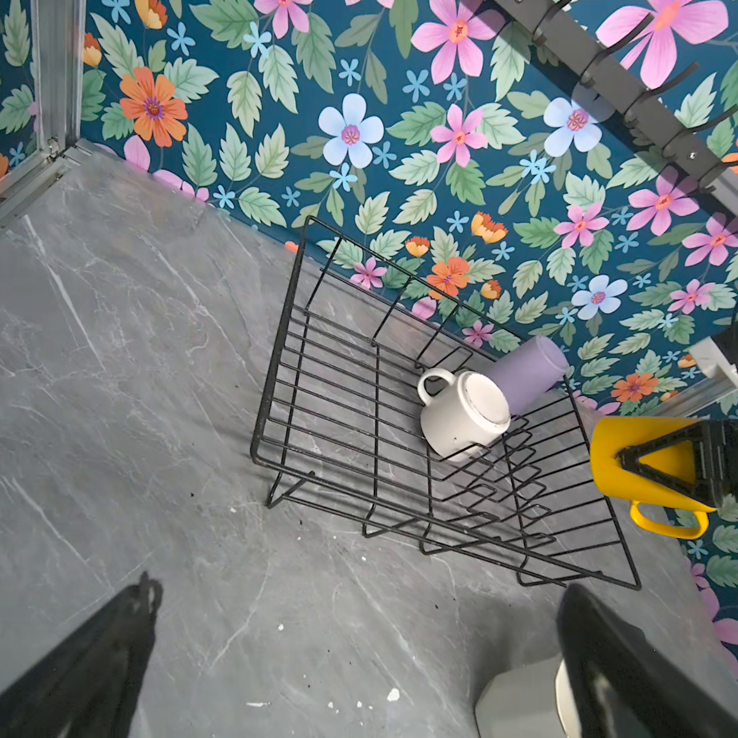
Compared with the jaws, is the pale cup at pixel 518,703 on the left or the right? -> Right
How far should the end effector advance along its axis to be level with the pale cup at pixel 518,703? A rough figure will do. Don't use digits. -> One hundred thirty-two millimetres
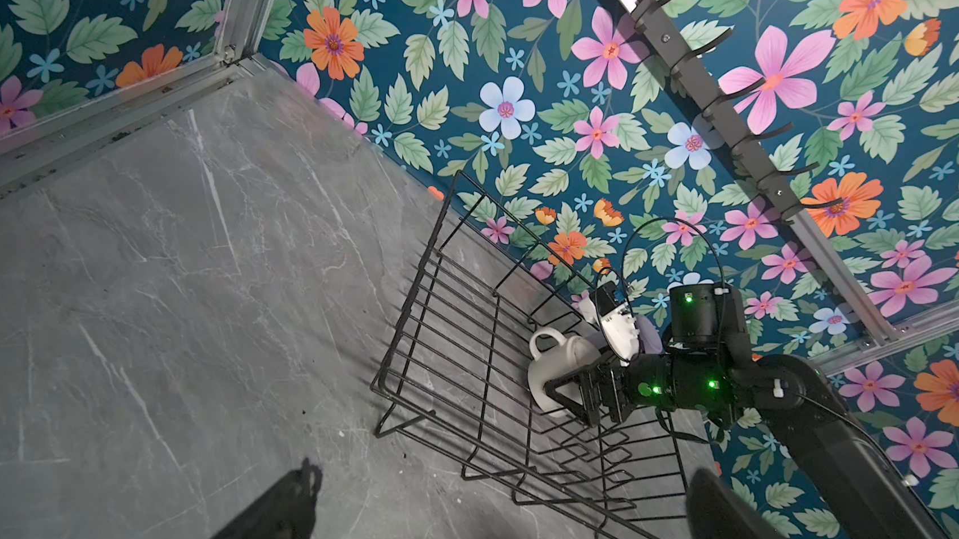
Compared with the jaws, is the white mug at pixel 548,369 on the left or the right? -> Right
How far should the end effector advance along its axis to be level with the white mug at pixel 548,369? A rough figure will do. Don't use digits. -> Three hundred forty-five millimetres
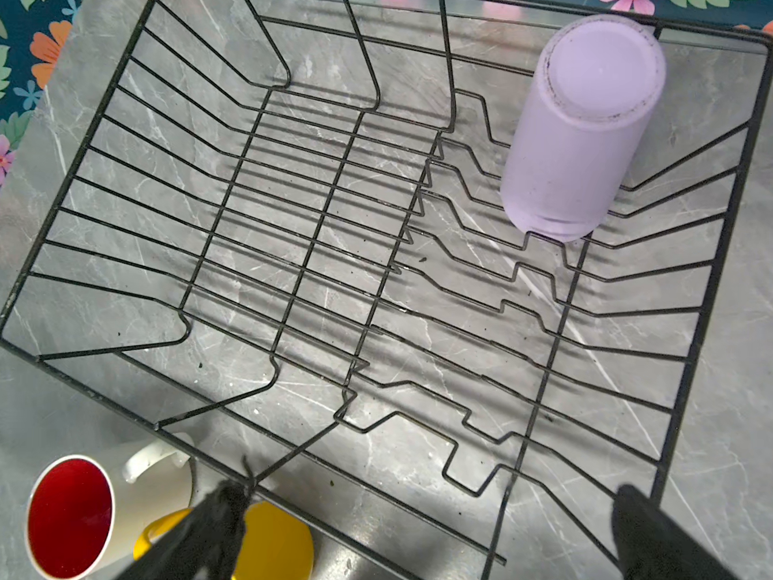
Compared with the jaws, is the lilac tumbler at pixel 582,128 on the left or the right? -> Right
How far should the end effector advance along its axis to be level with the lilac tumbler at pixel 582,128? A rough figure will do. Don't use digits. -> One hundred forty millimetres
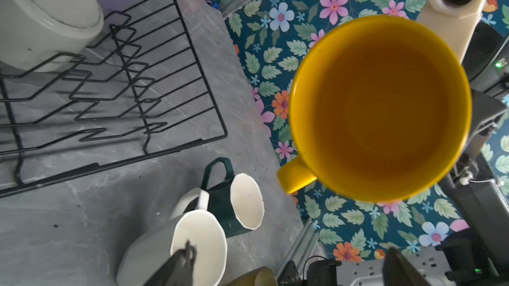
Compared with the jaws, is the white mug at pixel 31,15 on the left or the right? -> Left
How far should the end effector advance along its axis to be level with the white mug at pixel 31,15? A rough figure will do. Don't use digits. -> One hundred eighty-six millimetres
